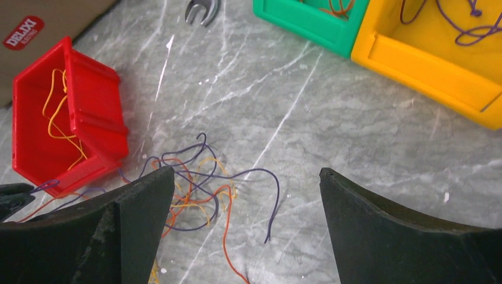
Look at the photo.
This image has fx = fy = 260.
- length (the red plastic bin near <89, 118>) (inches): 8
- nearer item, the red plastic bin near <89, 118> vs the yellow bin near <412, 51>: yellow bin
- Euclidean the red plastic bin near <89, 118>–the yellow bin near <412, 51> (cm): 34
